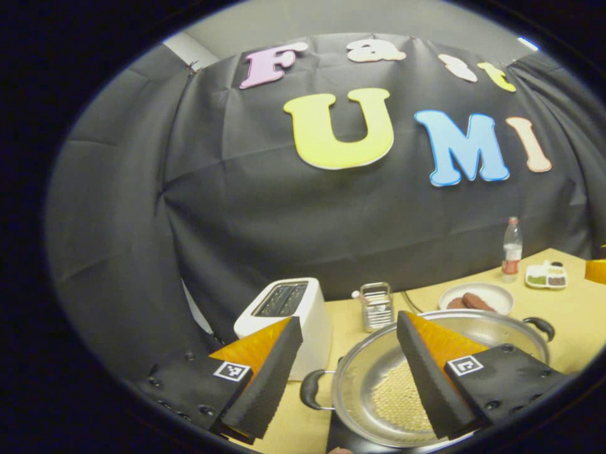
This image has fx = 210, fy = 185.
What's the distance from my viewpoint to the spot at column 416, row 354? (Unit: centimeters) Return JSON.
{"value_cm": 7.2}
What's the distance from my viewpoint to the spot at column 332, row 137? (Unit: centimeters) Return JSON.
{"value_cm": 53.8}
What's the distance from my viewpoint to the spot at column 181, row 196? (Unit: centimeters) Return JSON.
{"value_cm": 64.0}
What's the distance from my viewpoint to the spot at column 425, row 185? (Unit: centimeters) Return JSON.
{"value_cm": 50.4}
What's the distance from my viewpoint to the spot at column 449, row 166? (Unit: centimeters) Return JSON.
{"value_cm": 47.7}
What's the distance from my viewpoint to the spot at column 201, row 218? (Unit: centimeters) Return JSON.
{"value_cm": 64.0}
